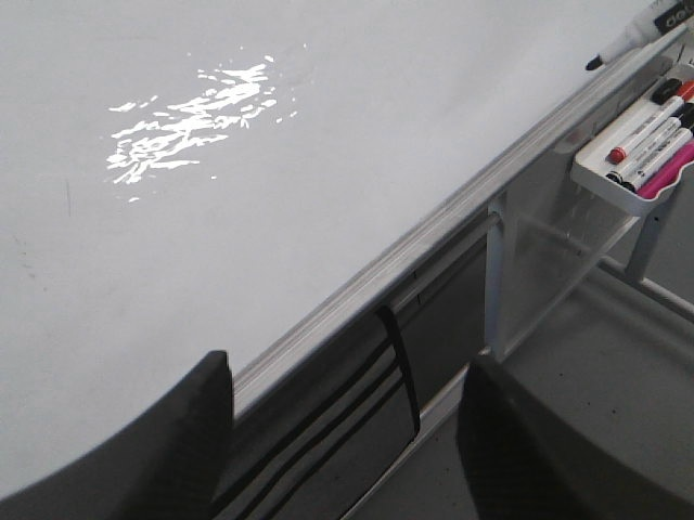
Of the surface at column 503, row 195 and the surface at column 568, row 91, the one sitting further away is the surface at column 503, row 195.
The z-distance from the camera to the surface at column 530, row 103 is 37 cm.
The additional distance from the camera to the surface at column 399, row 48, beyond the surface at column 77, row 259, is 7 cm.
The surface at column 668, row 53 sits 56 cm from the camera.
